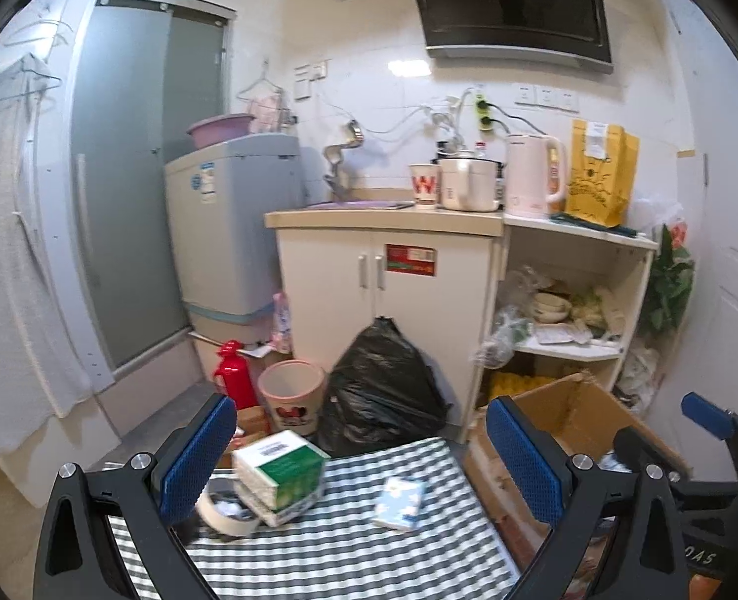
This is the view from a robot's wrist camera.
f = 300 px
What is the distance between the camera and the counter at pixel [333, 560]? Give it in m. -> Looks like 0.252 m.
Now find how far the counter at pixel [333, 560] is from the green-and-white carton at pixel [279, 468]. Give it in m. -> approx 0.131 m
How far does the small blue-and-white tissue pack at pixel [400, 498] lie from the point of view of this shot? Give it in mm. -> I'd estimate 321 mm.
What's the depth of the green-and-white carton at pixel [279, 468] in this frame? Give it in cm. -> Looks like 29.0 cm.
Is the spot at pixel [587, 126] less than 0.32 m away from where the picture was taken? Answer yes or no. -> No
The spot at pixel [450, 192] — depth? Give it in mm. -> I'd estimate 756 mm.
